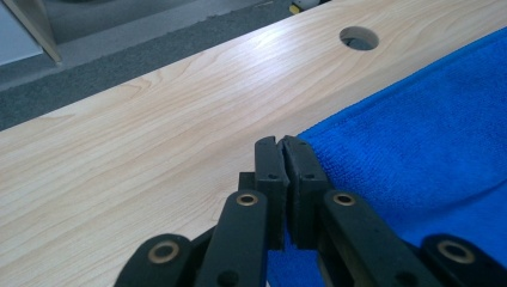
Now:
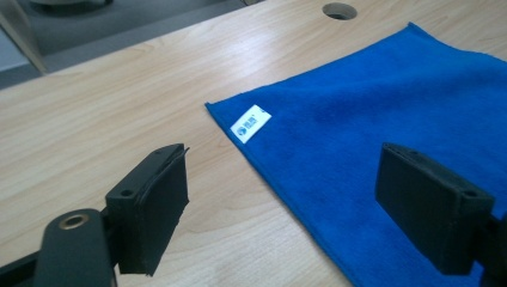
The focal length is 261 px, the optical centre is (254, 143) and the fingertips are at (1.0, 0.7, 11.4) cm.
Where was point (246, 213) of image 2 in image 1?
out of view
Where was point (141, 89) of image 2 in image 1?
[134, 138]
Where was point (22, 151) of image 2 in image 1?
[6, 215]
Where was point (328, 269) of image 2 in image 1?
out of view
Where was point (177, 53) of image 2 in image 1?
[175, 91]
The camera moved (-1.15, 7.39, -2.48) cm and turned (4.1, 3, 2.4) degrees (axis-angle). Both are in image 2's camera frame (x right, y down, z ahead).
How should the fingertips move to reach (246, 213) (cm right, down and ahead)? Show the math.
In image 1: out of view, so can't triangulate
Estimated depth ≈ 18.8 cm
Right of the camera = (x - centre x) * depth / focal length = (246 - 254) * 18.8 / 261 = -0.6 cm
Down from the camera = (y - centre y) * depth / focal length = (213 - 143) * 18.8 / 261 = 5.0 cm
From the fingertips = (right, down, depth) - fingertips = (-0.6, 5.0, 18.8) - (1.0, 0.7, 11.4) = (-1.6, 4.3, 7.4) cm
Would closing now pinch that exact spot? no
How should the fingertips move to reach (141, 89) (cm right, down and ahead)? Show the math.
In image 1: (134, 138)
Lens distortion: small
Corrected for the turn = (134, 138) rotated by (-4.1, -3, -2.4) degrees = (117, 162)
Disparity in y = 162 - 89 = 73 px
Pixels from centre = 162 - 143 = 19 px
Depth = (focal length * move down - pixels from centre * move ahead) / disparity = (261 * 7.39 - 19 * (-2.48)) / 73 = (1928.79 - (-47.12)) / 73 = 1975.91 / 73 = 27.1 cm
Right of the camera = (x - centre x) * depth / focal length = (141 - 254) * 27.1 / 261 = -11.7 cm
Down from the camera = (y - centre y) * depth / focal length = (89 - 143) * 27.1 / 261 = -5.6 cm
From the fingertips = (right, down, depth) - fingertips = (-11.7, -5.6, 27.1) - (1.0, 0.7, 11.4) = (-12.7, -6.3, 15.7) cm
Would closing now pinch that exact spot? no
